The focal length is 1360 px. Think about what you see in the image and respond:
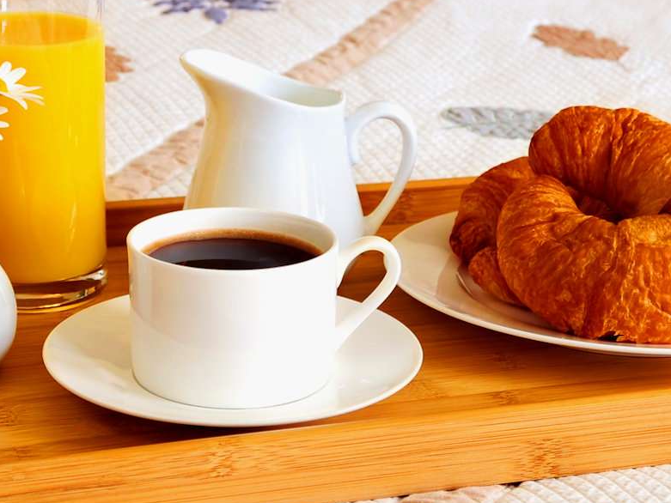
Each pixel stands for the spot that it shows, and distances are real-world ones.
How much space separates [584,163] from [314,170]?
14 centimetres

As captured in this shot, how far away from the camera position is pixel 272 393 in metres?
0.56

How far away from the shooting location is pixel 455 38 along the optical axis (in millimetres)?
1369

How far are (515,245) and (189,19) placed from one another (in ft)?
2.59

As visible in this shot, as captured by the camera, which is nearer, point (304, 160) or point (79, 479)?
point (79, 479)

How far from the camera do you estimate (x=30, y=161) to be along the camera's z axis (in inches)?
27.0

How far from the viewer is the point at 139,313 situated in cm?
57

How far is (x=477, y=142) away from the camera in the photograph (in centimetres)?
111

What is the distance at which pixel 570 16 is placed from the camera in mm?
1450

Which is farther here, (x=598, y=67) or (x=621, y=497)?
(x=598, y=67)

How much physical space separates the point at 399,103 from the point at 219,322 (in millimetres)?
689

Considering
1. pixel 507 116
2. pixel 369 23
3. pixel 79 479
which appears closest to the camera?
pixel 79 479

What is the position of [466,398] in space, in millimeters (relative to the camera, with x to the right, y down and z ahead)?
(59, 67, 620)

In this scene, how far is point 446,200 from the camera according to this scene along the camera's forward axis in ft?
2.91

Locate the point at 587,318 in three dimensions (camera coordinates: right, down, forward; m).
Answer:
(0.12, 0.03, 0.63)

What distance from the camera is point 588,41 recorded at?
1381 millimetres

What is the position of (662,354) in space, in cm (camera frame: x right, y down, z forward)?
(15, 5, 64)

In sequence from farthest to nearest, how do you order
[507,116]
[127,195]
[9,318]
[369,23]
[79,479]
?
[369,23] > [507,116] > [127,195] > [9,318] > [79,479]

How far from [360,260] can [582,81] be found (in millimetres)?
562

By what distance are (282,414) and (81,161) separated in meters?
0.22

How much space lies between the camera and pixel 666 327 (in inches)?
24.6

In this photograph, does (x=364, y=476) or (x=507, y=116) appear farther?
(x=507, y=116)

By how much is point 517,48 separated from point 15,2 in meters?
0.75
